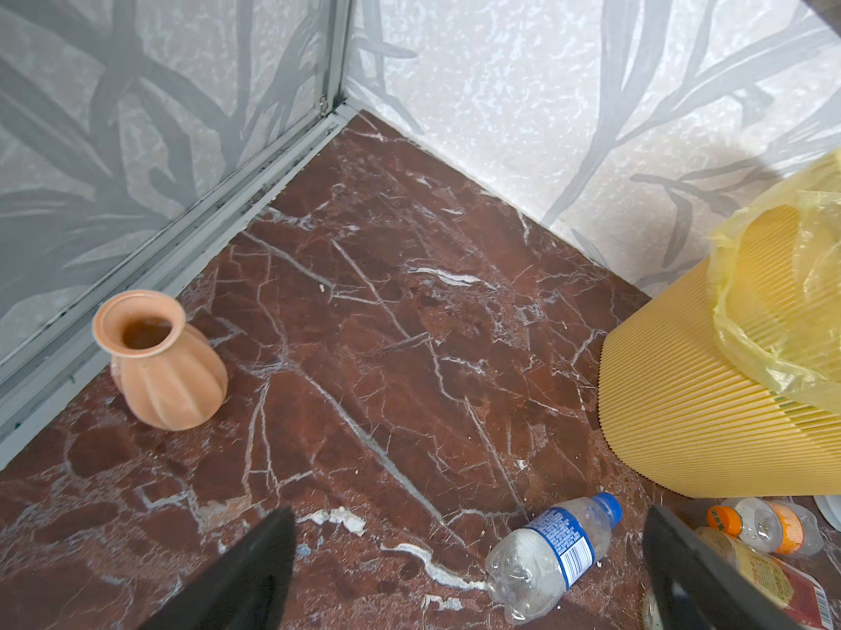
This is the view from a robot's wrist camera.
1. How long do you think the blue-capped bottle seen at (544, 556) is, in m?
0.156 m.
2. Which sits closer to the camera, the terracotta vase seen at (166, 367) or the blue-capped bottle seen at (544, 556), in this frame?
The terracotta vase.
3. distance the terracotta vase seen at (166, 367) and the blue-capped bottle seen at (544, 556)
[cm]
30.4 cm.
